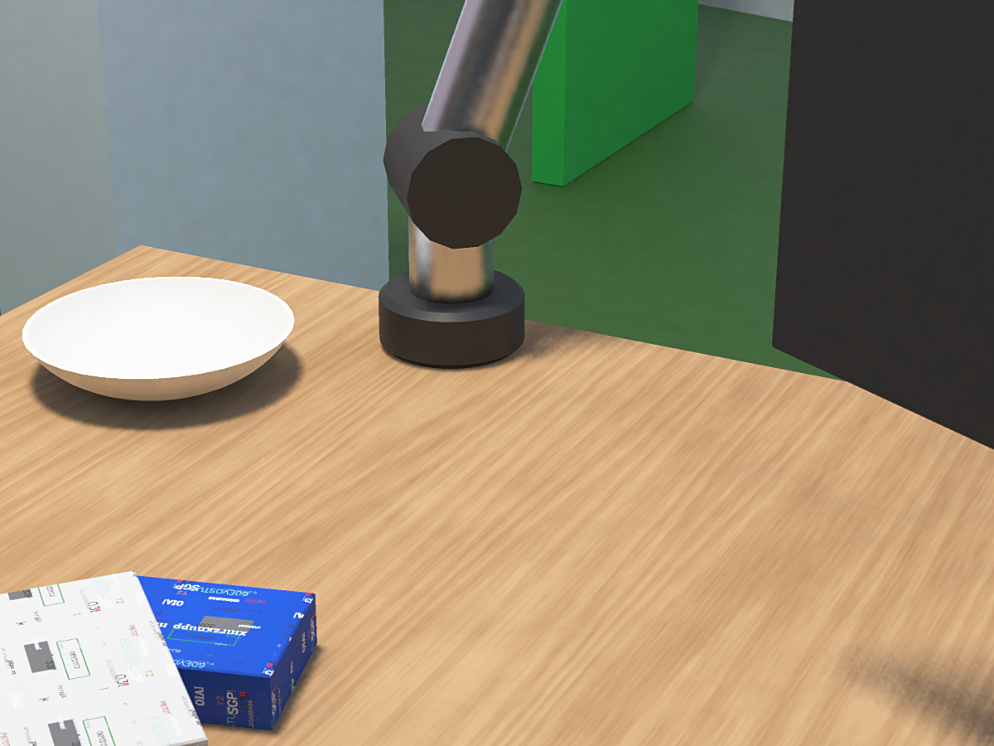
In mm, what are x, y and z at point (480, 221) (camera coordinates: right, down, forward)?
(-10, -86, 1116)

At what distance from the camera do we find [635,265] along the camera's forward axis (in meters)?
3.21

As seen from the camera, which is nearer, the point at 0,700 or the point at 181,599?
the point at 0,700

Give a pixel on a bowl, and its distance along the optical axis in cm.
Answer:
(158, 336), 117.5 cm

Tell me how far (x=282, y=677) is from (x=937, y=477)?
38.4 centimetres

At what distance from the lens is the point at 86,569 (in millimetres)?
928

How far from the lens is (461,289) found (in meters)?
1.14

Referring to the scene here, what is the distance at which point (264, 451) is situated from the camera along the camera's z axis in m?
1.04

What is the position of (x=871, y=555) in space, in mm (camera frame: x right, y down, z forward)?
(180, 87, 943)

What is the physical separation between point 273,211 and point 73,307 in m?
1.21

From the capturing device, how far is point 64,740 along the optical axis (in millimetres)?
667

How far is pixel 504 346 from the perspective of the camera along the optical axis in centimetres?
115.0

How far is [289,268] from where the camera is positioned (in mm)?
2418

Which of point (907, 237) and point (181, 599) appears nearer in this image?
point (907, 237)

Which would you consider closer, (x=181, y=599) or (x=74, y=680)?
(x=74, y=680)

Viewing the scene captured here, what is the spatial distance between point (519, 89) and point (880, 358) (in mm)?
404

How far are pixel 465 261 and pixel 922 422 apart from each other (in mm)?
274

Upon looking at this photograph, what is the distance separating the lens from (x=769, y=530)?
96.6 cm
